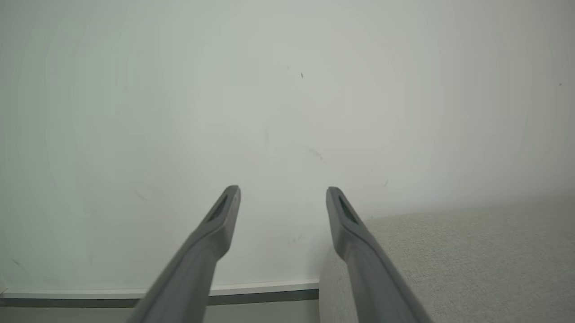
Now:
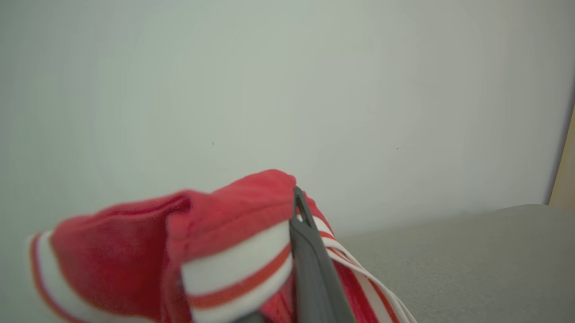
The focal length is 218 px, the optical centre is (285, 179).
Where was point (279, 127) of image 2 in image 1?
[388, 37]
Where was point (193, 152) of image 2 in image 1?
[273, 79]
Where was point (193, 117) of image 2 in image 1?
[273, 29]
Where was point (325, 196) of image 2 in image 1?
[443, 142]
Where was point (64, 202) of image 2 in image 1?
[132, 145]
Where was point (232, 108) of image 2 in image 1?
[325, 12]
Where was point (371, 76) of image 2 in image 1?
out of view
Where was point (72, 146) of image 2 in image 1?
[136, 76]
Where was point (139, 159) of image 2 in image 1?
[209, 91]
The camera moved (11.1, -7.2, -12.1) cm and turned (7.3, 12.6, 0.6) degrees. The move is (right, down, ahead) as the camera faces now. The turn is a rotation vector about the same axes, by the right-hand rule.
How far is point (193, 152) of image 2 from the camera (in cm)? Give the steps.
Match in image 1: (273, 79)
Lens distortion: small
Corrected for the turn = (273, 79) rotated by (-7.3, -12.6, -0.6) degrees = (224, 108)
Disparity in y = 108 − 152 = -44 px
Pixels from centre = 108 − 179 = -71 px
Depth = (focal length × move down − pixels from centre × move ahead) ÷ disparity = (218 × (-7.2) − (-71) × (-12.1)) ÷ (-44) = (-1569.6 − 859.1) ÷ (-44) = -2428.7 ÷ (-44) = 55.2 cm
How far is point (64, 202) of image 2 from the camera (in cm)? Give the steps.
Match in image 1: (132, 145)
Lens distortion: too large to triangulate
Estimated depth ≈ 51.3 cm
